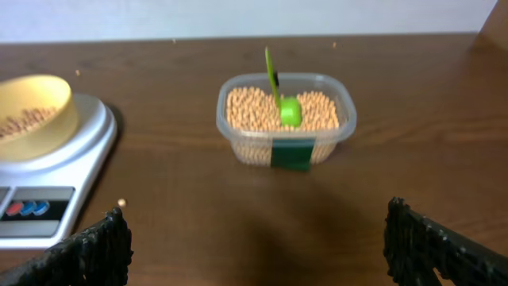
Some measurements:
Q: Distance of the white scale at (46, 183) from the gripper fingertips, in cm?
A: 30.3 cm
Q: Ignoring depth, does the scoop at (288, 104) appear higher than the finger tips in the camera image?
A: yes
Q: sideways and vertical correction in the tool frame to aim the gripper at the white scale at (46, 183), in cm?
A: left by 23.4 cm, then down by 9.1 cm
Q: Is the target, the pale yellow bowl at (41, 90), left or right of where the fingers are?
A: left
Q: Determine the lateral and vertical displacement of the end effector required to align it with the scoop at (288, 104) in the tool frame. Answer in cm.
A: right by 4.5 cm, then down by 2.2 cm
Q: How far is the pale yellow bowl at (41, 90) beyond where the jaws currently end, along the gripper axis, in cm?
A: 25.7 cm
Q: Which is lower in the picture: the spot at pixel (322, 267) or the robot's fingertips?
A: the spot at pixel (322, 267)
